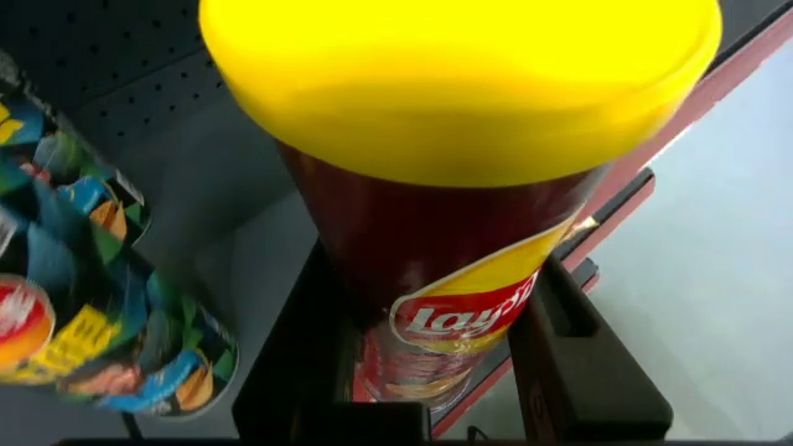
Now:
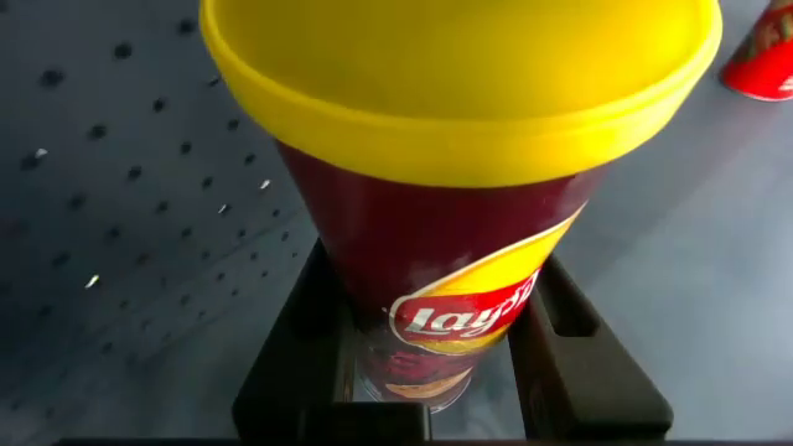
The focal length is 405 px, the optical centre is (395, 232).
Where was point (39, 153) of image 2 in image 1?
out of view
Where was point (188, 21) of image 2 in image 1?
out of view
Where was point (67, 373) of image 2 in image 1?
[112, 119]
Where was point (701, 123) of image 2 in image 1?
out of view
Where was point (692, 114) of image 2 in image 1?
out of view
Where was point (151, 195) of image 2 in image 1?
out of view
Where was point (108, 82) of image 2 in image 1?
out of view
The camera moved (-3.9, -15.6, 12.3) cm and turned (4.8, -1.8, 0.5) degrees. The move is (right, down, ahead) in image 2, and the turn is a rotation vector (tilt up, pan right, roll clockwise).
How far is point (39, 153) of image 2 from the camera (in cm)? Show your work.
Match in image 1: out of view, so can't triangulate
Depth ≈ 18.0 cm
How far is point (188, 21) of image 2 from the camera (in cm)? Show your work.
Match in image 1: out of view, so can't triangulate
Depth ≈ 18.8 cm
